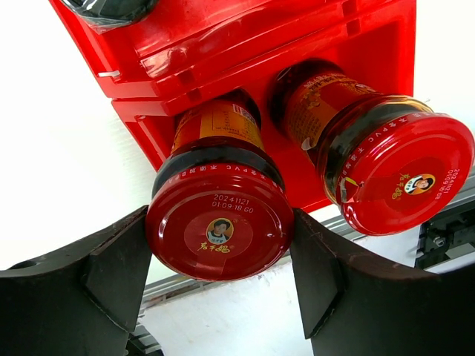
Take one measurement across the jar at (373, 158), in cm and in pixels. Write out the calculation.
Physical size ≈ 13.1 cm
Edges: (270, 108), (452, 197)
Size in the image = √((452 - 270)² + (197 - 108)²) = 203 px
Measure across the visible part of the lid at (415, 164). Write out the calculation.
Physical size ≈ 6.3 cm
Edges: (345, 217), (465, 127)
Size in the image = √((465 - 345)² + (217 - 127)²) = 150 px
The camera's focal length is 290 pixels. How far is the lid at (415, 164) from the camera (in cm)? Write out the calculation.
Depth = focal length × physical size / size in the image = 290 × 6.3 / 150 = 12.2 cm
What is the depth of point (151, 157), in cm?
21.3
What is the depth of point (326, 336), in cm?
8.7
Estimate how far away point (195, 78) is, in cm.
14.9
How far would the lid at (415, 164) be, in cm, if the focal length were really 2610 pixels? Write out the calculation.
Depth = focal length × physical size / size in the image = 2610 × 6.3 / 150 = 109.6 cm
